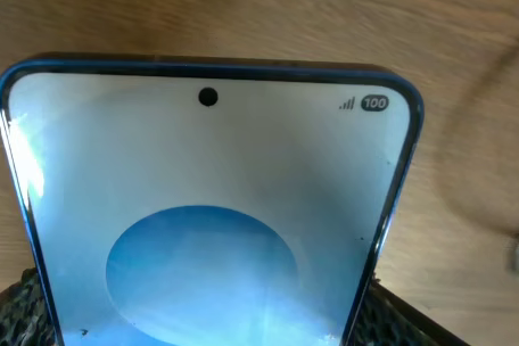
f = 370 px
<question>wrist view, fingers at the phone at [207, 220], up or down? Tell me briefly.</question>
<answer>In the picture, up.</answer>
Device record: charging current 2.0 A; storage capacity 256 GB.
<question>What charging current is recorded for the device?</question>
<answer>The recorded charging current is 2.0 A.</answer>
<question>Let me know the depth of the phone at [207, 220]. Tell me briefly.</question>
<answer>Roughly 0.074 meters from the viewpoint.</answer>
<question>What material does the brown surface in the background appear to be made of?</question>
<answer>Wood or wood-effect laminate</answer>
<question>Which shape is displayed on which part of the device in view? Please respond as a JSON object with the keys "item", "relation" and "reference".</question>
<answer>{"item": "blue oval", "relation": "on", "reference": "lit screen"}</answer>
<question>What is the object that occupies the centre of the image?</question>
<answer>A smartphone</answer>
